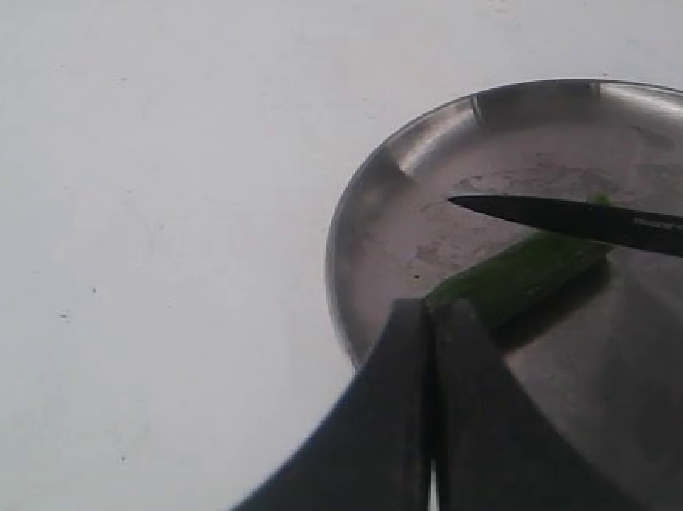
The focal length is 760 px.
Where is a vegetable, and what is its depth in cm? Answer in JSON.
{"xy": [524, 270], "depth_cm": 29.6}
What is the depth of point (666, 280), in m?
0.309
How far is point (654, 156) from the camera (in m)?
0.372
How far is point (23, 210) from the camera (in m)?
0.342
